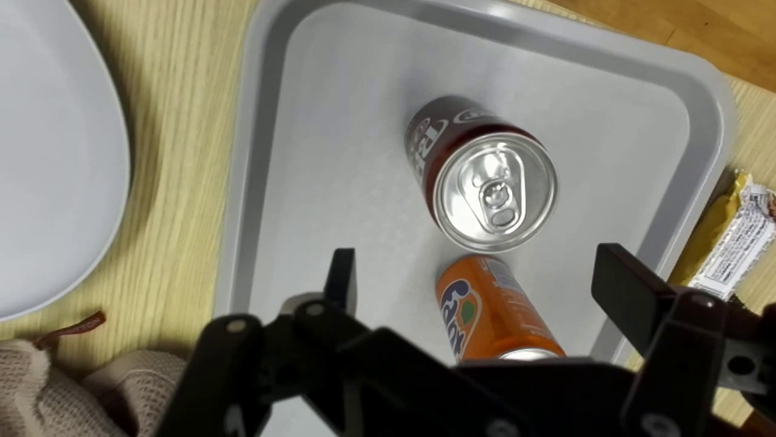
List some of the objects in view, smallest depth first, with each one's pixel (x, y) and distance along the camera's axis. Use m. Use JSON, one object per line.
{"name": "orange soda can", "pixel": [486, 314], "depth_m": 0.247}
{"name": "white plate", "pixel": [65, 165], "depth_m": 0.269}
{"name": "gray plastic tray", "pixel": [638, 135], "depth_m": 0.290}
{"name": "beige cloth", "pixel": [129, 396], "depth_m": 0.294}
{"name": "yellow snack bar", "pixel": [740, 224], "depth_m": 0.294}

